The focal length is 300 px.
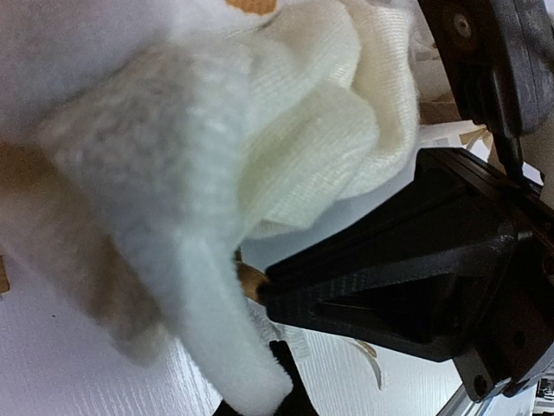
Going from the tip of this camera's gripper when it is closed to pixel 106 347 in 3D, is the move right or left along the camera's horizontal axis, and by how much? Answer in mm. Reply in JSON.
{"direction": "left", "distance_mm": 77}

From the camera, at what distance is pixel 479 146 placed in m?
0.249

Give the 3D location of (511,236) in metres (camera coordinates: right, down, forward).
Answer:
(0.069, 0.009, 0.063)

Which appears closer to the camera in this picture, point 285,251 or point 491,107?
point 491,107

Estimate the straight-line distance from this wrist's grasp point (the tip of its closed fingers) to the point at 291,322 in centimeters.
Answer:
1.4

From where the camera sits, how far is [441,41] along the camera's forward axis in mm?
70

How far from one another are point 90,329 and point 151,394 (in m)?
0.045

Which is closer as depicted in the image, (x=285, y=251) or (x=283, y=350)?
(x=283, y=350)

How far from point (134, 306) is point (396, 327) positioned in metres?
0.115

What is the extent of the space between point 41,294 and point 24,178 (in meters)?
0.055

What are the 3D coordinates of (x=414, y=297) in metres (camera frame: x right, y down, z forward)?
(0.055, 0.036, 0.098)

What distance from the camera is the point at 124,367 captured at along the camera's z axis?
0.116 m

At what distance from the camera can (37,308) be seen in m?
0.101

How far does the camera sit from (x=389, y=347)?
3.73 inches

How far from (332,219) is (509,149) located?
127 mm

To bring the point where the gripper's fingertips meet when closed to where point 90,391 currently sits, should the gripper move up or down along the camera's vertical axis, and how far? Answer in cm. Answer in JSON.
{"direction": "down", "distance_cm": 3.8}

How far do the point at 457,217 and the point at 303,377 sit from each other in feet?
0.457

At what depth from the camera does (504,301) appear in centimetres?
7.0

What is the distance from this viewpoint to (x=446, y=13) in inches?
2.40

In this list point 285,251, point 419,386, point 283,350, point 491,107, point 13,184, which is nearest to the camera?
point 491,107

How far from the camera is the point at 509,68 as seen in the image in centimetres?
5.0

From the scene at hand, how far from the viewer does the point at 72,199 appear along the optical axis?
11.9 cm

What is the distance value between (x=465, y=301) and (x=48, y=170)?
0.594 feet

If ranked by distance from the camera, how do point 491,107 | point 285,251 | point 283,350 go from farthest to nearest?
point 285,251, point 283,350, point 491,107

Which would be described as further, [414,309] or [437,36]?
[414,309]

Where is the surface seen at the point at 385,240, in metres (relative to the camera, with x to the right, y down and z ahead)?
(0.036, 0.011, 0.085)

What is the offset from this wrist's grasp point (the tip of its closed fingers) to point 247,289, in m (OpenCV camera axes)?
(-0.007, -0.024, 0.002)
